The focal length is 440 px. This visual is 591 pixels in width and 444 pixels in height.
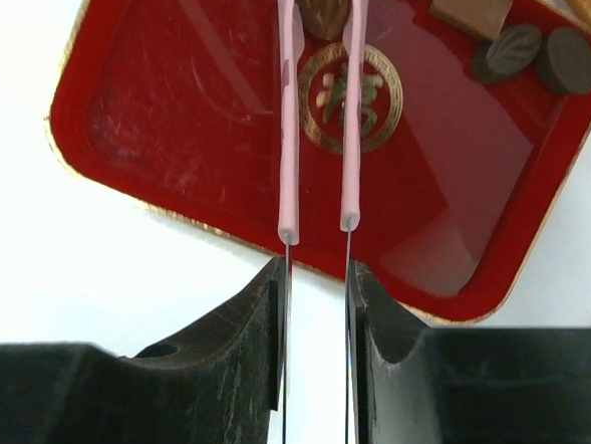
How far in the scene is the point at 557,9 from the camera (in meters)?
0.203

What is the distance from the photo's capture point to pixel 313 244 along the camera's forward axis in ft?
0.755

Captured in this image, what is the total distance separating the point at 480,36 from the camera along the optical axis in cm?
20.7

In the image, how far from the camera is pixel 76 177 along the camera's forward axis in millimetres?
198

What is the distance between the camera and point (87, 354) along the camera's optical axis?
0.038 metres

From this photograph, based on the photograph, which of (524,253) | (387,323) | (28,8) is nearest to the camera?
(387,323)

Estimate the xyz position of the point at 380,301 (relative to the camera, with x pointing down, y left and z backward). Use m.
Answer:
(0.018, -0.020, -0.099)

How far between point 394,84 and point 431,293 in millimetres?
116

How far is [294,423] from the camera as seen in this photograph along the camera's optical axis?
0.252 metres

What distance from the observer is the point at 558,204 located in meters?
0.239

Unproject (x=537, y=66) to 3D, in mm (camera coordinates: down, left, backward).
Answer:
(-82, -127, -216)

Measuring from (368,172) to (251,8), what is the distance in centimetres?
9.7

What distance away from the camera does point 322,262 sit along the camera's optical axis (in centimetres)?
22.6

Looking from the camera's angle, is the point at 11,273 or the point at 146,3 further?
the point at 11,273

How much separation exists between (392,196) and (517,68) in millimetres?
90

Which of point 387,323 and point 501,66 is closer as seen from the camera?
point 387,323

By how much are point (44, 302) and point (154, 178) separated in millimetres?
83

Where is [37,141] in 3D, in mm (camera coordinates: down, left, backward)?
(-38, 120, -213)

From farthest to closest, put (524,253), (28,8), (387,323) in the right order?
(524,253) → (28,8) → (387,323)

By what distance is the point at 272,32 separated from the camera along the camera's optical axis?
209 millimetres

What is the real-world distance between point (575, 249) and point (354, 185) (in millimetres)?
180

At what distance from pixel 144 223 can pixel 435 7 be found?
17.7cm

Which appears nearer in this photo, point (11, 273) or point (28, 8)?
point (28, 8)
